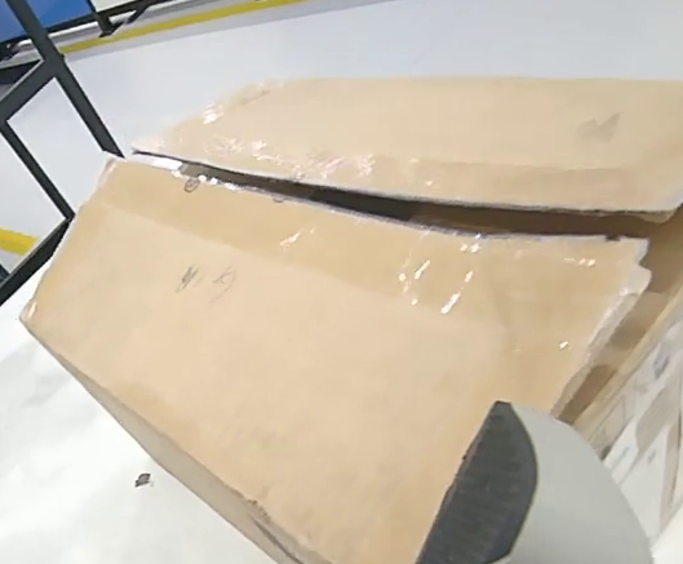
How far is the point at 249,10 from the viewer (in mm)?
2935

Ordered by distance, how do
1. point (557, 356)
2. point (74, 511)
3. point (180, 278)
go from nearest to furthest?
point (557, 356) < point (180, 278) < point (74, 511)

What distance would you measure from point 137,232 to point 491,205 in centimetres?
18.6

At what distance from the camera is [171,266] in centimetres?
30.2

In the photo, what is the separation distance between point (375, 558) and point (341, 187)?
0.153 meters

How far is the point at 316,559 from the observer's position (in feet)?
0.653

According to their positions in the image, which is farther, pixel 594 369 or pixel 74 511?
pixel 74 511

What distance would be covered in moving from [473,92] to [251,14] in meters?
2.776

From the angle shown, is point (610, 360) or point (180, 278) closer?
point (610, 360)

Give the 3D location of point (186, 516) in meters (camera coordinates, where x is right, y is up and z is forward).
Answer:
(-0.105, -0.166, 0.405)

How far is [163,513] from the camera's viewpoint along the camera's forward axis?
16.29 inches

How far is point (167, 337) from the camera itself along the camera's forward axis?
27.9cm

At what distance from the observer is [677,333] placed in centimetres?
23.0

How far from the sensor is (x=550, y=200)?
0.223 m

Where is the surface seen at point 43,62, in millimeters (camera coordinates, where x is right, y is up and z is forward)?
(-427, 317, 879)

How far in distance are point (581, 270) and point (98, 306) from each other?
0.753ft

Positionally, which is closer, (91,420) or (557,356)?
(557,356)

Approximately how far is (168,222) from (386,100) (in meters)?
0.133

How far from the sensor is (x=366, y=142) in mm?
312

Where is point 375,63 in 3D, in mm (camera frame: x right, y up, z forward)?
(91, 655, 2118)

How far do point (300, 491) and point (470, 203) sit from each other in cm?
11.6

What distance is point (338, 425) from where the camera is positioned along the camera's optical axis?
0.214 metres

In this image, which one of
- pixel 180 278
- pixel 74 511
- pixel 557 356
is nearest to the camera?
pixel 557 356
